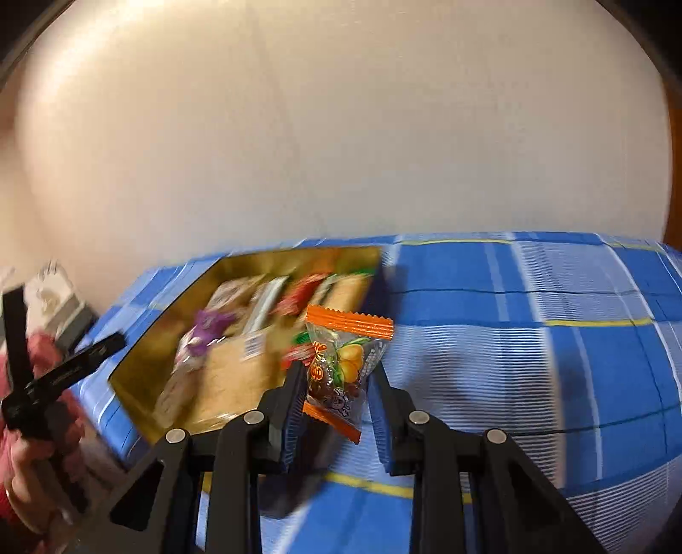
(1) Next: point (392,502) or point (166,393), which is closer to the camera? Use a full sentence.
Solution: Checking point (392,502) against point (166,393), the one with less depth is point (392,502).
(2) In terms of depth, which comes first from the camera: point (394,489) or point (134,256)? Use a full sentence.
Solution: Of point (394,489) and point (134,256), the one in front from the camera's view is point (394,489).
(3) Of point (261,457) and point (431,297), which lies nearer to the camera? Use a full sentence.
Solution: Of point (261,457) and point (431,297), nearest the camera position is point (261,457).
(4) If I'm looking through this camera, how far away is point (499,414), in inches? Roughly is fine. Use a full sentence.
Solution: Looking through the camera, point (499,414) is about 6 inches away.
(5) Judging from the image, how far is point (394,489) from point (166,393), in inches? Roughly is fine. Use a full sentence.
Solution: Going straight from point (394,489) to point (166,393) covers 10 inches.
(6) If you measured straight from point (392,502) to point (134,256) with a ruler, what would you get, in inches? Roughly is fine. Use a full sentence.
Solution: The distance of point (392,502) from point (134,256) is about 41 inches.
